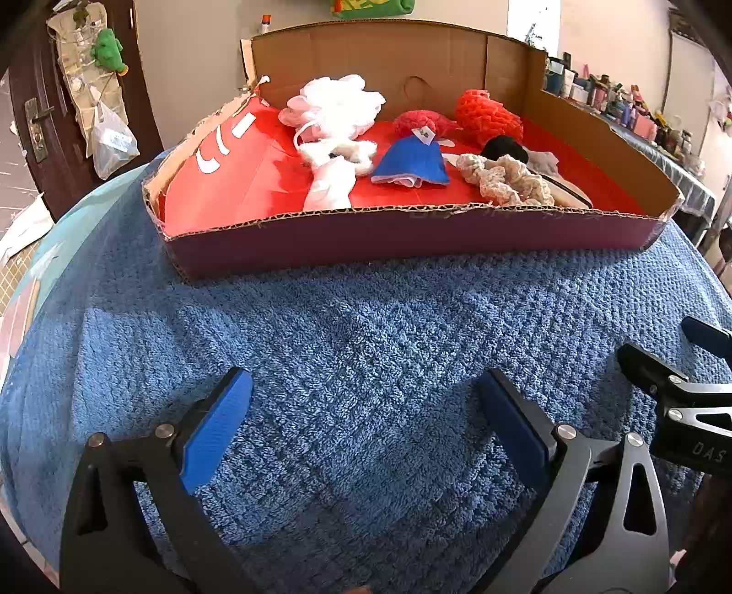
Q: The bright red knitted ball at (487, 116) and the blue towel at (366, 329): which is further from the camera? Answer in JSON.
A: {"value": "bright red knitted ball"}
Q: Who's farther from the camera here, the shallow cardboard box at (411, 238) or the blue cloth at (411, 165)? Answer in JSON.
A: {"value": "blue cloth"}
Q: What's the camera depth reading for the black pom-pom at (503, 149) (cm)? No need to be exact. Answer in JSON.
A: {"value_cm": 20}
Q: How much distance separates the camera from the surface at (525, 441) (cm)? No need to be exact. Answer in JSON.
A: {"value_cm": 7}
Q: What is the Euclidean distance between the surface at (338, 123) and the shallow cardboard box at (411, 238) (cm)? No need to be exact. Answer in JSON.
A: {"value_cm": 17}
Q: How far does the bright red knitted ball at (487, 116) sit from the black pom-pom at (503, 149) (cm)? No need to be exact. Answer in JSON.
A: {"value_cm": 7}
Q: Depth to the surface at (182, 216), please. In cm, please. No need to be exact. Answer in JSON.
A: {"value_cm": 12}
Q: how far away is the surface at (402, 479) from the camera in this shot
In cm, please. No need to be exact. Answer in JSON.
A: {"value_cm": 8}
